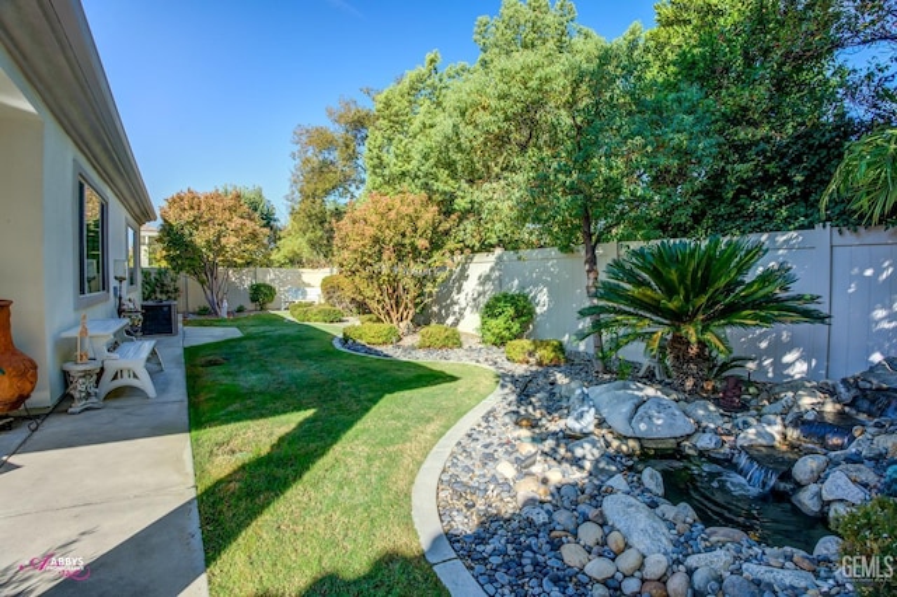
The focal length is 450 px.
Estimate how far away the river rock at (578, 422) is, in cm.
455.9
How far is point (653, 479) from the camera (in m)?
3.529
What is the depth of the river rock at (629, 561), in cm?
259.6
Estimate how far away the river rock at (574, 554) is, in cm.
266.5
